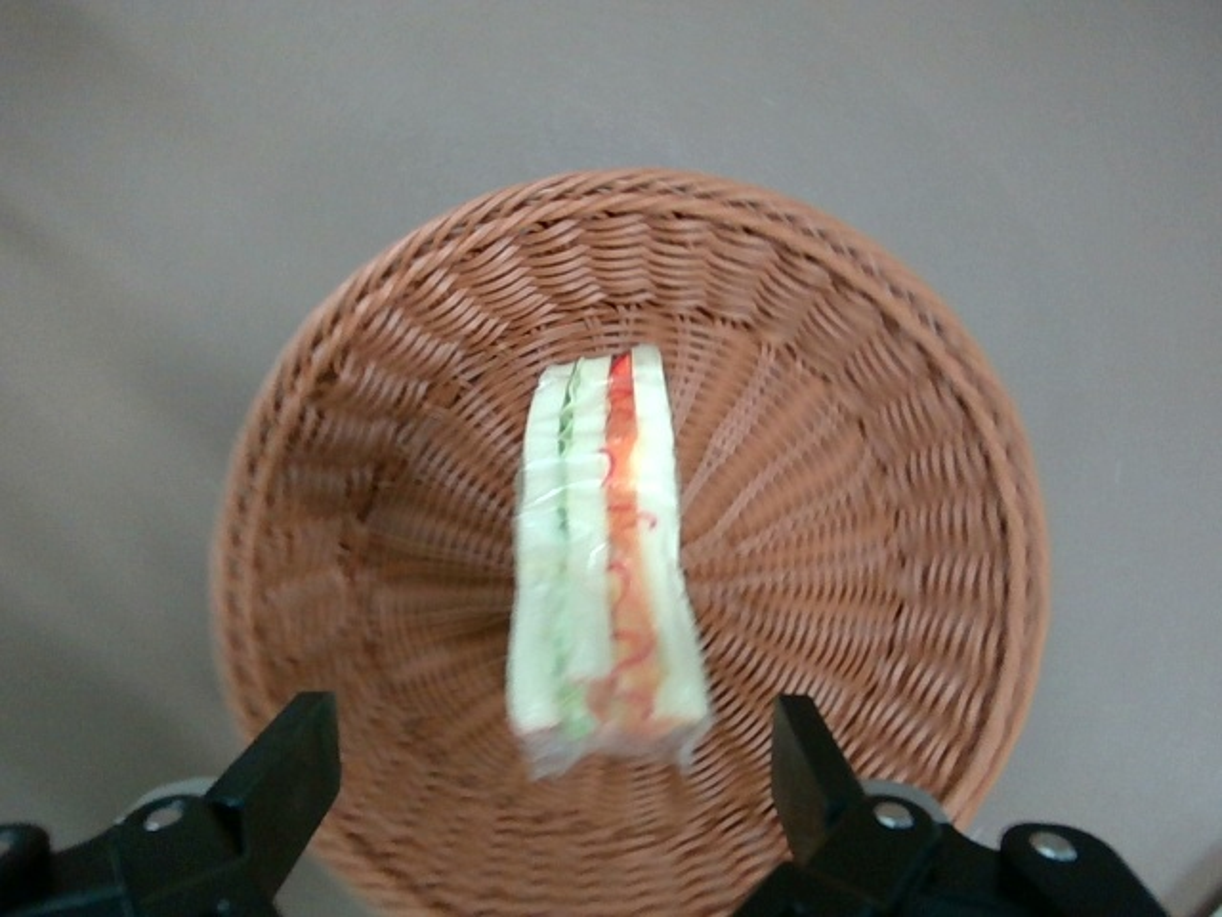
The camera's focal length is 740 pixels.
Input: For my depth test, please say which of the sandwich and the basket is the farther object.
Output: The basket.
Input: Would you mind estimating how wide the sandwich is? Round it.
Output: 2 inches.
